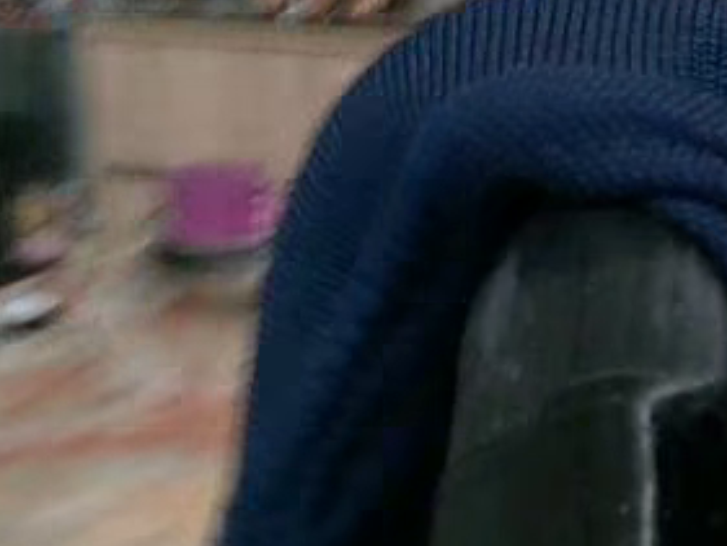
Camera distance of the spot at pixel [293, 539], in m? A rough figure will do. approx. 0.08 m
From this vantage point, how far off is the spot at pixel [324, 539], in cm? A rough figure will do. approx. 8 cm
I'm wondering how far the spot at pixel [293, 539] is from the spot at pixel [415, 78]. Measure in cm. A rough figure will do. approx. 3 cm
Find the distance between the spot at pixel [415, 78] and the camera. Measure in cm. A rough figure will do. approx. 7 cm
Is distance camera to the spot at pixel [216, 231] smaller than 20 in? no
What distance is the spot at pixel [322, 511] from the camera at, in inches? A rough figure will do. approx. 3 in
